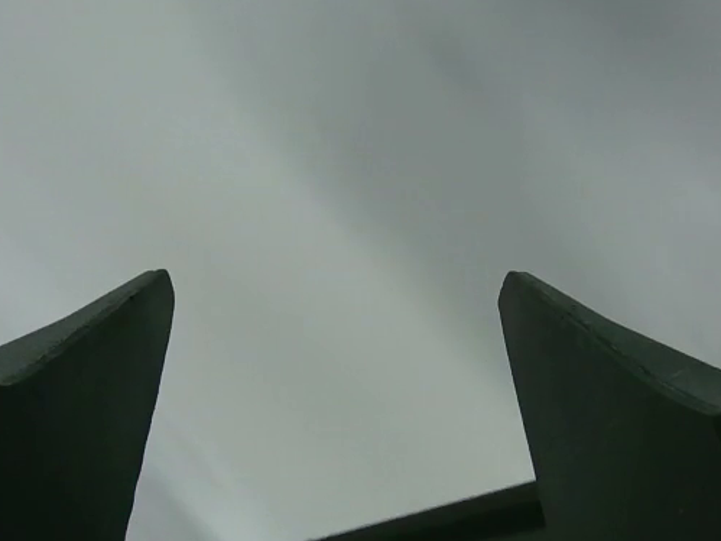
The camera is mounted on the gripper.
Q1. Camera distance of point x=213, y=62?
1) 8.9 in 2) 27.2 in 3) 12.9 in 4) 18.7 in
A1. 3) 12.9 in

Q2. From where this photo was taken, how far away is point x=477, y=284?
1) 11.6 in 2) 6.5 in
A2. 1) 11.6 in

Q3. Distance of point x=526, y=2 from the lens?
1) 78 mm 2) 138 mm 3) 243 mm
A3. 3) 243 mm

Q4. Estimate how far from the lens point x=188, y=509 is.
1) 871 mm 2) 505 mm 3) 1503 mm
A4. 2) 505 mm

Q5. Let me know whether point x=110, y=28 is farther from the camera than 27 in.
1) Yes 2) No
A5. 2) No

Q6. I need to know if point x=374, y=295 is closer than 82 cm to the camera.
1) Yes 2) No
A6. 1) Yes

